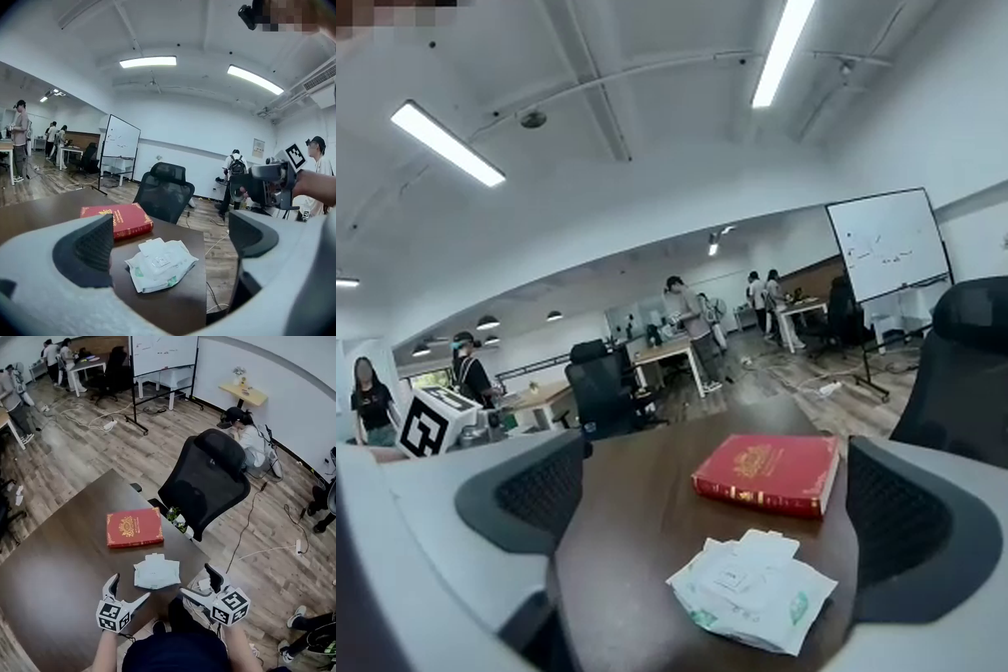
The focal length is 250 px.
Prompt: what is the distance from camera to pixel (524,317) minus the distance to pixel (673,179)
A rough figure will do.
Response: 175 cm

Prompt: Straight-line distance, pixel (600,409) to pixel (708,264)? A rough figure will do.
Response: 347 cm

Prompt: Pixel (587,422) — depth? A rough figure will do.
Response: 225 cm

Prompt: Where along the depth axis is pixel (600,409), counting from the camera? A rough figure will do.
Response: 228 cm

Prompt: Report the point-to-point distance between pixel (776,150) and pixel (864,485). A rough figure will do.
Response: 415 cm

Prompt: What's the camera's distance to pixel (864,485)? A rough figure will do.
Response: 6 cm

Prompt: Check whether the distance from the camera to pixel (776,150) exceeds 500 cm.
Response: No

